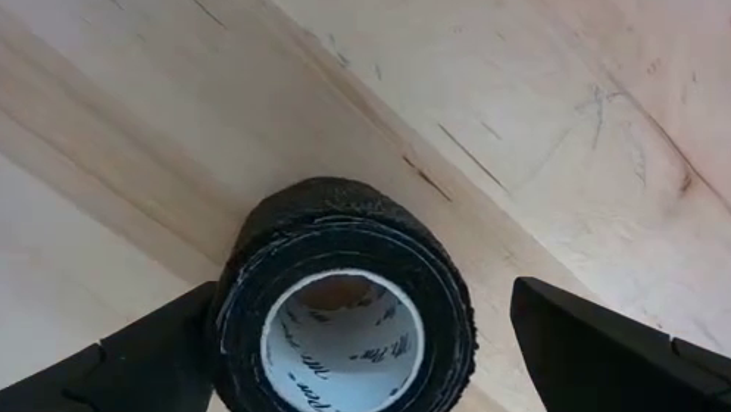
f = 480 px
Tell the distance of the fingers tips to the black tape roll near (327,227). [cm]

Measured at the fingertips, my distance to the black tape roll near (327,227) is 3.6 cm.

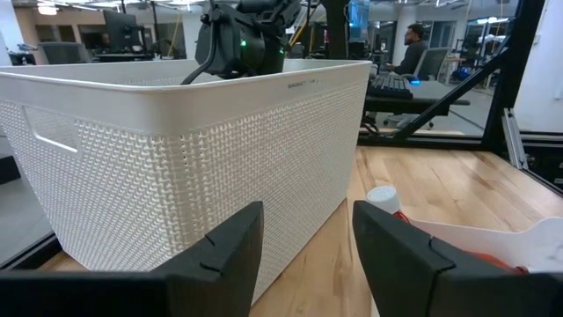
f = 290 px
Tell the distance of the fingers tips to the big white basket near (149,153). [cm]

Measured at the fingertips, my distance to the big white basket near (149,153) is 10.3 cm.

